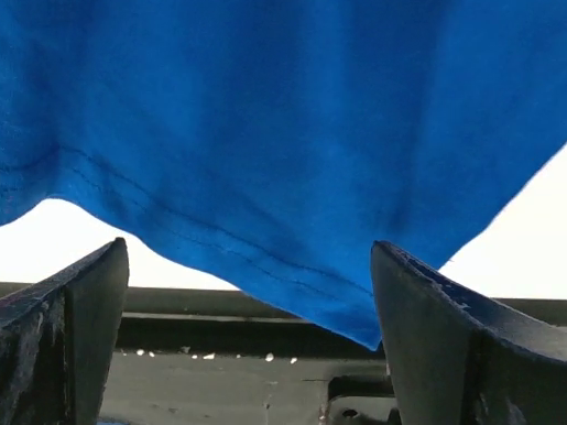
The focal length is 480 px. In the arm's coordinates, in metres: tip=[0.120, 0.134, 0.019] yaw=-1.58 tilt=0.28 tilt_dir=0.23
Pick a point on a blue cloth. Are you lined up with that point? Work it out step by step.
Blue cloth: pixel (291, 85)
Where the gripper would land: (251, 225)
Gap right in the image ~ 0.012 m
Gap up in the image ~ 0.051 m
Image right, in the arm's axes = (cos(yaw), sin(yaw)) = (cos(-1.58), sin(-1.58)) = (-0.009, -1.000)
Image up, in the arm's axes = (-sin(yaw), cos(yaw)) = (1.000, -0.009)
Move = gap right * image right + gap up * image up = 0.012 * (-0.009, -1.000) + 0.051 * (1.000, -0.009) = (0.051, -0.012) m
Target = tip + move = (0.120, 0.134) + (0.051, -0.012) = (0.171, 0.122) m
Length of the move = sqrt(0.051**2 + (-0.012)**2) = 0.052 m
Lined up (within 0.02 m)? 0.052 >= 0.02, so no
